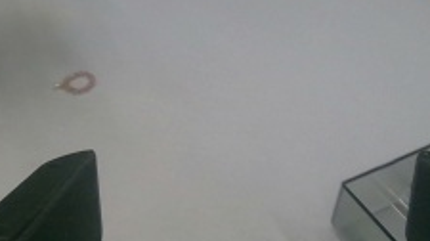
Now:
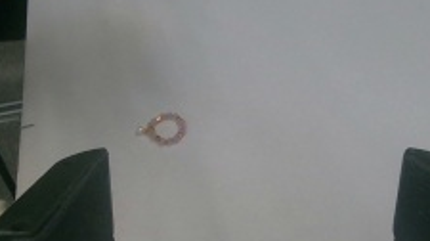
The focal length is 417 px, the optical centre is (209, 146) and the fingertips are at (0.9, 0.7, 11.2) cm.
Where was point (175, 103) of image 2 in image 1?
[85, 64]
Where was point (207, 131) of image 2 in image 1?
[113, 81]
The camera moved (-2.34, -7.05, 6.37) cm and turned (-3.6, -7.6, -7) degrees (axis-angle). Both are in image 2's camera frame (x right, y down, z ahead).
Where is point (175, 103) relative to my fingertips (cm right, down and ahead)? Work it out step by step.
Same point in image 1: (85, 64)
Lens distortion: small
With the camera's turn undone = (85, 64) rotated by (3.6, 7.6, 7) degrees = (154, 28)
Shift in y = 28 − 103 = -75 px
Pixels from centre = 28 − 146 = -118 px
Depth = (focal length × move down − pixels from centre × move ahead) ÷ shift = (417 × (-7.05) − (-118) × 6.37) ÷ (-75) = (-2939.85 − (-751.66)) ÷ (-75) = -2188.19 ÷ (-75) = 29.2 cm
Right of the camera = (x − centre x) × depth ÷ focal length = (175 − 209) × 29.2 ÷ 417 = -2.4 cm
Down from the camera = (y − centre y) × depth ÷ focal length = (103 − 146) × 29.2 ÷ 417 = -3.0 cm
From the fingertips = (right, down, depth) − fingertips = (-2.4, -3.0, 29.2) − (0.9, 0.7, 11.2) = (-3.3, -3.7, 18.0) cm
Would closing now pinch that exact spot? no
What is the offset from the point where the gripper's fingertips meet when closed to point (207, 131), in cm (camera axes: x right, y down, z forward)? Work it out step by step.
Same point in image 1: (113, 81)
Lens distortion: small
With the camera's turn undone = (113, 81) rotated by (3.6, 7.6, 7) degrees = (179, 48)
Shift in y = 48 − 131 = -83 px
Pixels from centre = 48 − 146 = -98 px
Depth = (focal length × move down − pixels from centre × move ahead) ÷ shift = (417 × (-7.05) − (-98) × 6.37) ÷ (-83) = (-2939.85 − (-624.26)) ÷ (-83) = -2315.59 ÷ (-83) = 27.9 cm
Right of the camera = (x − centre x) × depth ÷ focal length = (207 − 209) × 27.9 ÷ 417 = -0.1 cm
Down from the camera = (y − centre y) × depth ÷ focal length = (131 − 146) × 27.9 ÷ 417 = -1.0 cm
From the fingertips = (right, down, depth) − fingertips = (-0.1, -1.0, 27.9) − (0.9, 0.7, 11.2) = (-1.0, -1.7, 16.7) cm
Would closing now pinch that exact spot? no
